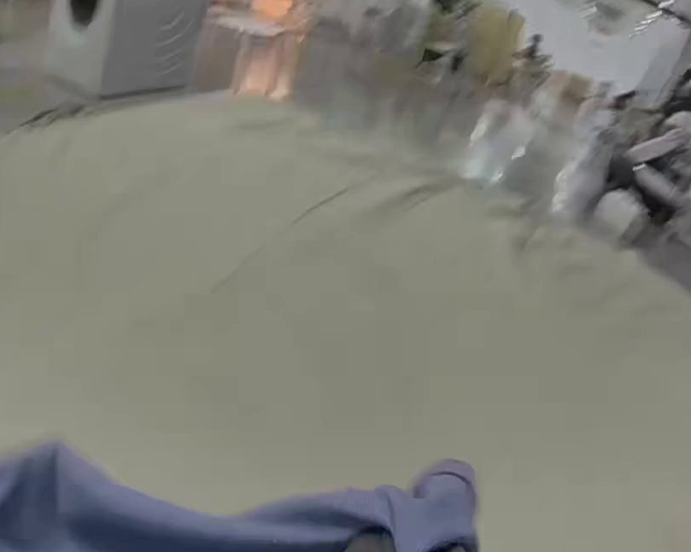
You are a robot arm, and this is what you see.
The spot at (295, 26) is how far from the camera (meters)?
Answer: The camera is 6.058 meters from the spot at (295, 26).
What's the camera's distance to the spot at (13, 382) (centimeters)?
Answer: About 27.1 centimeters from the camera.
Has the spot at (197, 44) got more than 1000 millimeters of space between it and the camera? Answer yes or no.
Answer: Yes.
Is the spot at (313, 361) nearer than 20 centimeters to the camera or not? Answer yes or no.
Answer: No.
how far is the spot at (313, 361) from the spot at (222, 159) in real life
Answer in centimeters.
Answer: Around 40.7 centimeters.
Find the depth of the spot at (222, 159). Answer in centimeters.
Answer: Around 67.5 centimeters.
